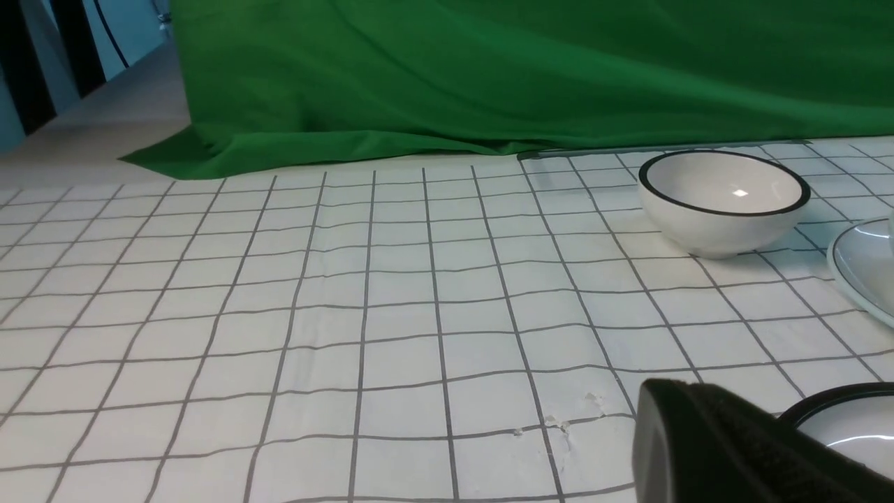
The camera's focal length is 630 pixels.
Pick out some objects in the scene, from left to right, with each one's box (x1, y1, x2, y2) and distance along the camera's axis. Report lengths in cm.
1. green cloth: [125, 0, 894, 179]; 61.0 cm
2. white bowl: [638, 150, 810, 258]; 48.5 cm
3. white plate: [827, 217, 894, 327]; 43.1 cm

